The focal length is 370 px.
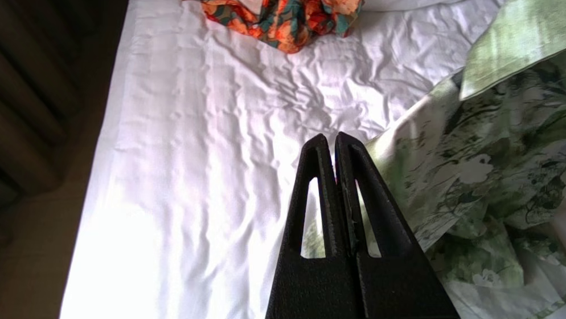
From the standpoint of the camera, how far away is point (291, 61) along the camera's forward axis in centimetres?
84.3

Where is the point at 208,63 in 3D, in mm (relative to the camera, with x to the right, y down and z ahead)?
(-169, -218, 839)

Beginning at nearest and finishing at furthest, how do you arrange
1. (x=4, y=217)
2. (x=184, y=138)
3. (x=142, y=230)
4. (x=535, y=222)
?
(x=535, y=222) < (x=142, y=230) < (x=184, y=138) < (x=4, y=217)

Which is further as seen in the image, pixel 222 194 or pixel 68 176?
pixel 68 176

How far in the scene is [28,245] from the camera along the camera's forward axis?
4.046ft

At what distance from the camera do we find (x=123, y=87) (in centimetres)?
81.3

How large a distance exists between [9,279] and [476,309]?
4.347 ft

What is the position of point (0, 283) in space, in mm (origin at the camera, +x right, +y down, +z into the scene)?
(-884, 388, 1172)

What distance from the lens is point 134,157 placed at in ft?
2.343

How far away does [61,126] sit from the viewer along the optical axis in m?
1.430

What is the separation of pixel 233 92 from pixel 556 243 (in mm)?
655

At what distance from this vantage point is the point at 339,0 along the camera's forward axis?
32.34 inches

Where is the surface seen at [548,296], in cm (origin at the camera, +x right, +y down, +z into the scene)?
(40.5, 20.9, 53.3)

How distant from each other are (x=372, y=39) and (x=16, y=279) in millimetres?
1283

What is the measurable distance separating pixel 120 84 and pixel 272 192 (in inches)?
17.31

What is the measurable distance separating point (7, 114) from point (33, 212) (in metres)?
0.343

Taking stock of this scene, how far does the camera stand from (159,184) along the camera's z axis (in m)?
0.679

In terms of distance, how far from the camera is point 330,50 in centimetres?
85.5

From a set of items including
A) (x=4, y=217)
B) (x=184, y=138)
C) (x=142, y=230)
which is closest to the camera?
(x=142, y=230)

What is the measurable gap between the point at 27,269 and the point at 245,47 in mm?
1005

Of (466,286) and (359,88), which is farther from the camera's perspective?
(359,88)

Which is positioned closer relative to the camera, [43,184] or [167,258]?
[167,258]

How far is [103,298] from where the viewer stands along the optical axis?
1.876ft
